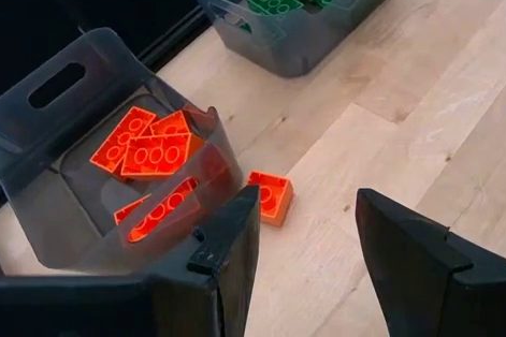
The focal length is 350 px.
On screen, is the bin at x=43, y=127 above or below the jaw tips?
above
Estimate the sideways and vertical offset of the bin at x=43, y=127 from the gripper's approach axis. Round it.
0.23 m to the left; 0.04 m down
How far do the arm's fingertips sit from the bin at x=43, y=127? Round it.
around 0.32 m
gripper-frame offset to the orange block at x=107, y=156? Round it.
0.16 m to the left; 0.05 m down; 0.18 m forward
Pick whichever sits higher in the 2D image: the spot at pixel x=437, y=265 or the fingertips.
the fingertips
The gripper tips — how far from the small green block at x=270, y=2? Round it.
around 0.30 m
